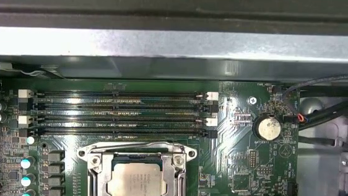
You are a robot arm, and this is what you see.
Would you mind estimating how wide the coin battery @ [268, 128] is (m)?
0.024 m
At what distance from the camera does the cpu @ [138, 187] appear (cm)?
20.8 cm
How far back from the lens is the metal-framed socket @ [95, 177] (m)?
0.209 m
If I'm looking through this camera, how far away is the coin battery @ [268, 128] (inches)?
8.4 in
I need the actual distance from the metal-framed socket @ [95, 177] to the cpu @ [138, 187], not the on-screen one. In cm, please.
3.8 cm
